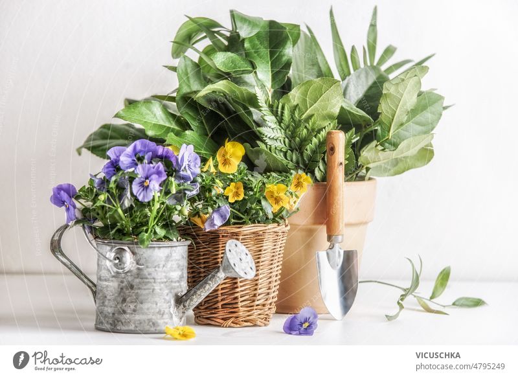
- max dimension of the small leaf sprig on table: 0.19 metres
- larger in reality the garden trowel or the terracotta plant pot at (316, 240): the garden trowel
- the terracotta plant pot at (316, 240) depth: 1.30 metres
